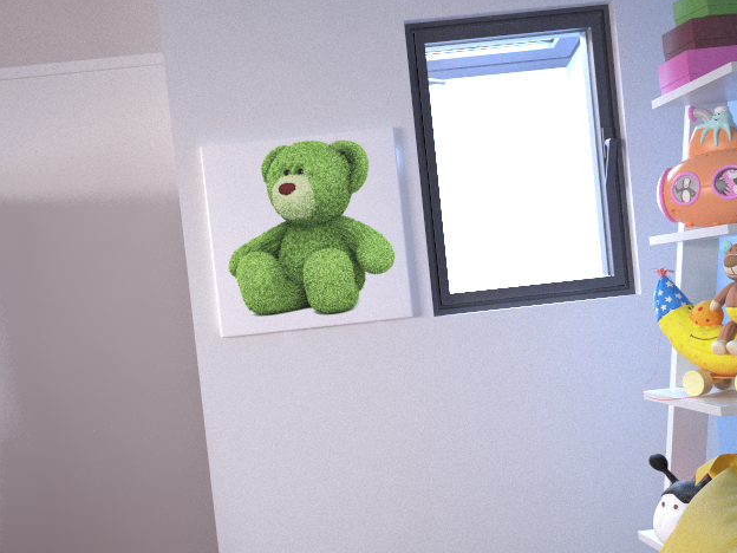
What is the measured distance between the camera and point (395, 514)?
8.03 ft

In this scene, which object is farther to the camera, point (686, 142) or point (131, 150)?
point (131, 150)

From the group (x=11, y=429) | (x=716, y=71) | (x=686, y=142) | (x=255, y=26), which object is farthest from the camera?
(x=11, y=429)

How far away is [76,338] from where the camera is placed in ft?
8.94

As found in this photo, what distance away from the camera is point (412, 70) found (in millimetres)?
2518

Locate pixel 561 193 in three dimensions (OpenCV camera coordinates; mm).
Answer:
(461, -198, 2581)

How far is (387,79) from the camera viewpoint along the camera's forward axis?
247 cm

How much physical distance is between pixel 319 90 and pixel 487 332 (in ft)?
2.25

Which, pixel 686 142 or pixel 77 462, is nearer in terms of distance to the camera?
pixel 686 142

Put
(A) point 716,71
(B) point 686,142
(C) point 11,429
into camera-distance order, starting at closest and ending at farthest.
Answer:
(A) point 716,71 < (B) point 686,142 < (C) point 11,429

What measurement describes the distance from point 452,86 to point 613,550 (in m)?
1.17

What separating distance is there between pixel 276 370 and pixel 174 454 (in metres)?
0.52

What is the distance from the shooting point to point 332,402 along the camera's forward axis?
244cm

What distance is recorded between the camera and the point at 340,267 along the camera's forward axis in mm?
2431

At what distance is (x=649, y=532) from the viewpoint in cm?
212

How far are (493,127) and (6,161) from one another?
49.6 inches

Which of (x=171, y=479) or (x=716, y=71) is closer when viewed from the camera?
(x=716, y=71)

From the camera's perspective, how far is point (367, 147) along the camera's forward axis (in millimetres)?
2449

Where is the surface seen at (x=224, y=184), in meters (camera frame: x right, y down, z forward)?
(-0.33, -0.21, 2.40)

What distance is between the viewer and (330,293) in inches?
95.5

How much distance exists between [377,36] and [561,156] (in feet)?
1.74

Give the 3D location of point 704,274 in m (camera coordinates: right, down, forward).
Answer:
(0.67, 0.00, 2.17)

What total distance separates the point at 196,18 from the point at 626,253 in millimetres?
1156
